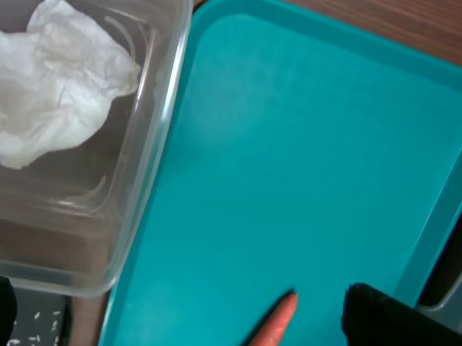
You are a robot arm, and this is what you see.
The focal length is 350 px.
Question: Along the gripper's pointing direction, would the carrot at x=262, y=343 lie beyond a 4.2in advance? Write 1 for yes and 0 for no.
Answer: 1

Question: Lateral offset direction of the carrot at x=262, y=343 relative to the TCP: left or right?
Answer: right

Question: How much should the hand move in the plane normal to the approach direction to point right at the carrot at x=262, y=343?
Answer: right: 3.1in; down: 8.6in

